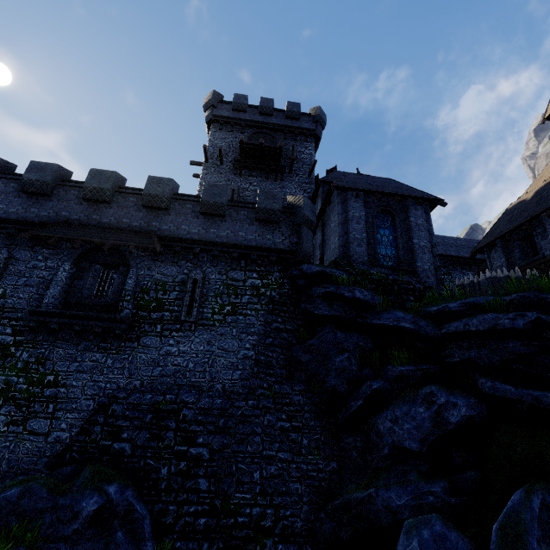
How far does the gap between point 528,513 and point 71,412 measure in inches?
575

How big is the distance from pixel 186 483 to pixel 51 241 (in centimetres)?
1173

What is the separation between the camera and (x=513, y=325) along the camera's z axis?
9.21m

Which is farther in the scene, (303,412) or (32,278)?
(32,278)

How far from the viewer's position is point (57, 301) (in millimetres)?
12847

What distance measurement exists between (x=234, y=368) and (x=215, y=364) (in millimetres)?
887

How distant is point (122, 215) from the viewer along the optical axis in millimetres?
14461

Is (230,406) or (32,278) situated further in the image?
(32,278)

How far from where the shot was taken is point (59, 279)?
1306 centimetres

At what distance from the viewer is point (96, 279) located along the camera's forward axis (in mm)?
13987

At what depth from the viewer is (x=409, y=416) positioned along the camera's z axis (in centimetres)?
932

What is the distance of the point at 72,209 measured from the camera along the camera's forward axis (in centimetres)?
1428

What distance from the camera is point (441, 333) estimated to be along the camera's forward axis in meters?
10.8

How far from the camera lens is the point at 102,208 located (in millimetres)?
14478

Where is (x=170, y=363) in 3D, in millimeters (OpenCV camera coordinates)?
(-4694, 3969, 12404)

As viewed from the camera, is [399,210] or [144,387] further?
[399,210]

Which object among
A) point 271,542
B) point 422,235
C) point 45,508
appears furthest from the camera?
point 422,235

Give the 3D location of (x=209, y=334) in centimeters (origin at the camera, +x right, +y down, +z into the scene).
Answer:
(-311, 283, 1306)

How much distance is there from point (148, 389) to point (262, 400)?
4.92m

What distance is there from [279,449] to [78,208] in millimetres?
15099

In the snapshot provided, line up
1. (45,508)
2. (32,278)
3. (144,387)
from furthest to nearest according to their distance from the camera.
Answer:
(32,278) > (144,387) > (45,508)

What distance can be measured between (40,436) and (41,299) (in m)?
5.80

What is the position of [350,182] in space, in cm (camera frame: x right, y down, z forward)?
(484, -593, 1763)
